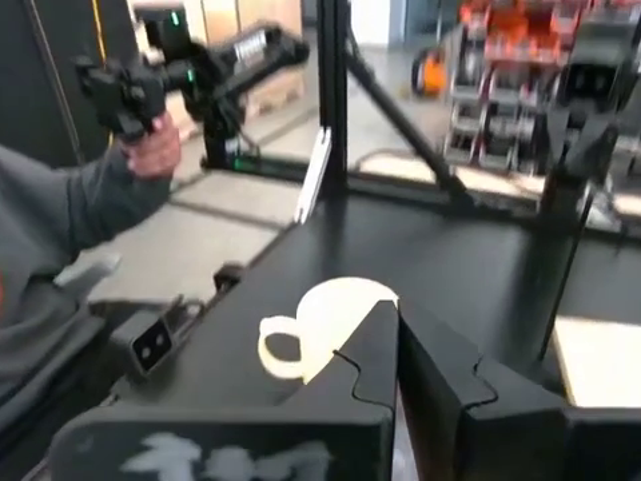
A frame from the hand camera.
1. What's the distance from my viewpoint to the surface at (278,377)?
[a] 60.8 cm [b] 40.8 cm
b
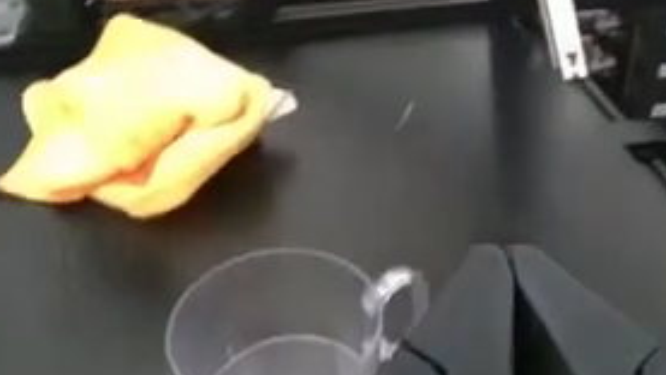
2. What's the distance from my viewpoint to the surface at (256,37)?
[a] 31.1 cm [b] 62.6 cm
b
